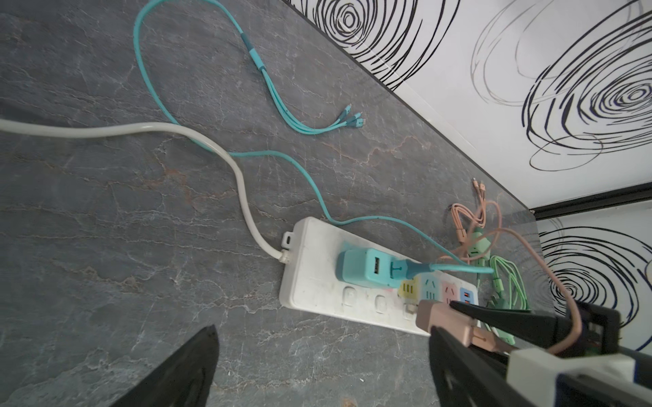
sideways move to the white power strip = 0.9 cm left
